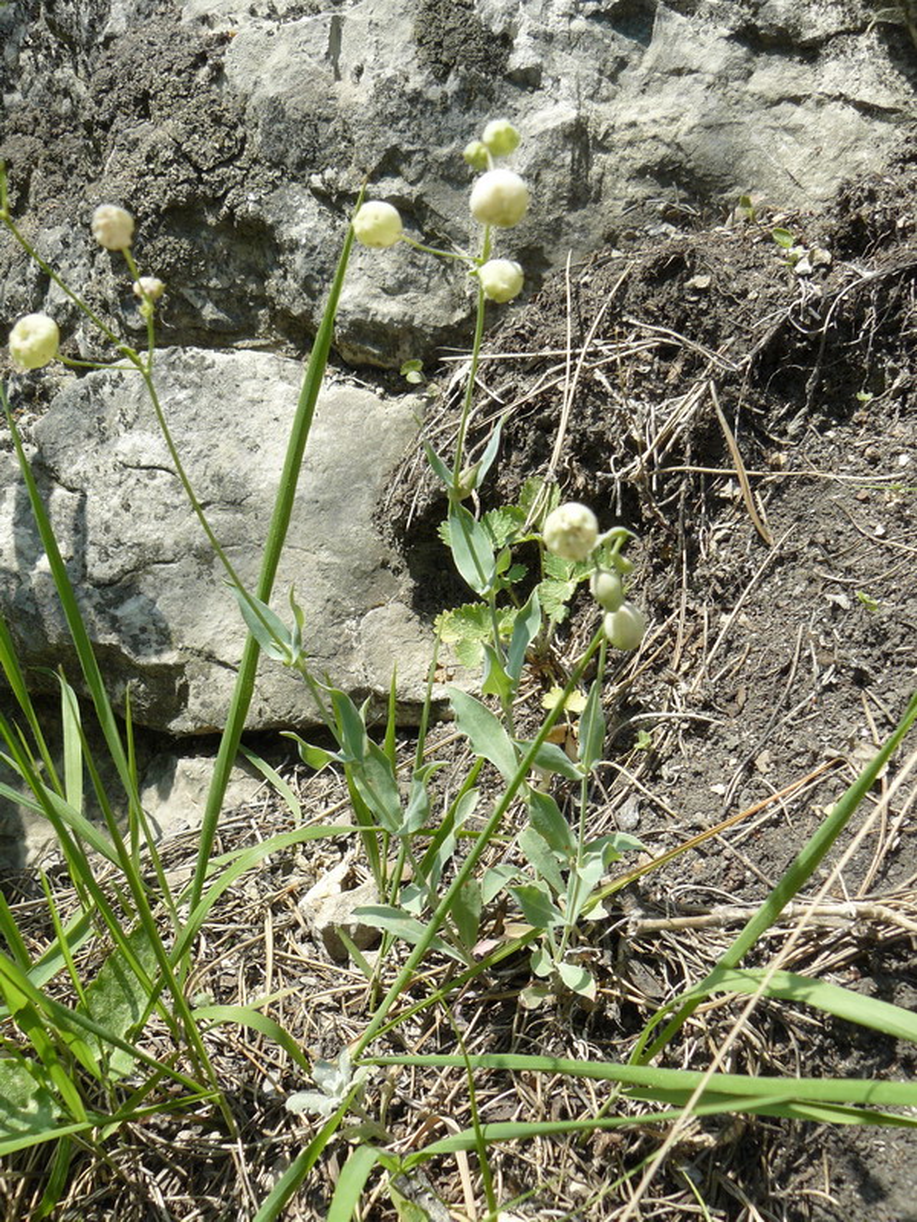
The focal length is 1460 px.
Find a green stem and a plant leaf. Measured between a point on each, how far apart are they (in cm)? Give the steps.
Green stem: pixel (268, 573), depth: about 38.2 cm
Plant leaf: pixel (119, 999), depth: about 39.6 cm
Offset across the image: about 12.3 cm
Depth offset = 39.6 - 38.2 = 1.4 cm
Total distance = sqrt(offset across the image^2 + depth offset^2) = sqrt(12.3^2 + 1.4^2) = 12.4 cm
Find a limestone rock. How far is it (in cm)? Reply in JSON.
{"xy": [340, 911], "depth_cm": 44.1}
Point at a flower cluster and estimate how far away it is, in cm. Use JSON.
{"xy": [485, 210], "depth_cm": 33.9}
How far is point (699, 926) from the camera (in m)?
0.40
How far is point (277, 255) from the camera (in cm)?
55.7
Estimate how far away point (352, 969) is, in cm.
43.5
